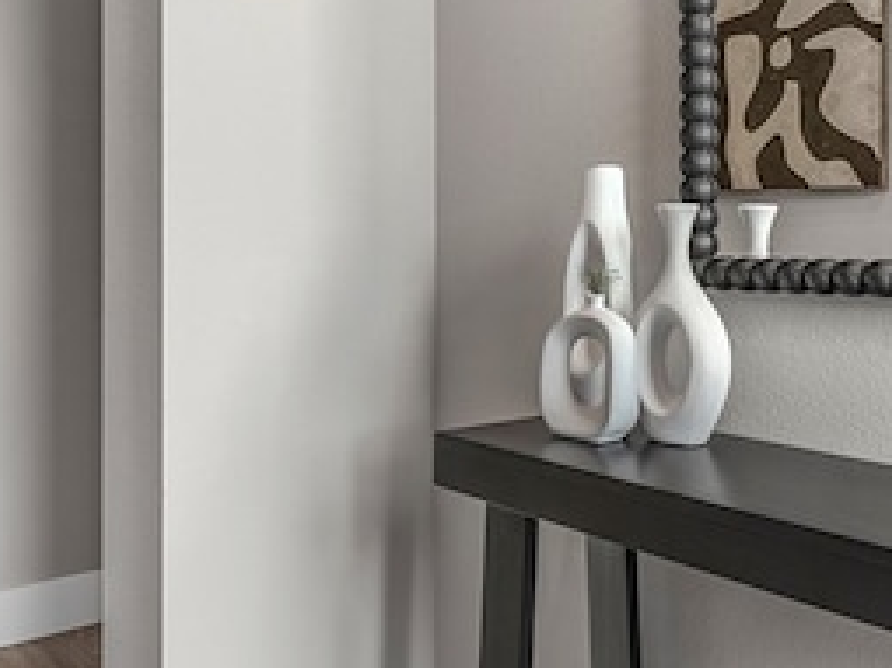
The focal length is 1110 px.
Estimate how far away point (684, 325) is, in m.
1.268
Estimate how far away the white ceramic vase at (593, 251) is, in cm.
133.7
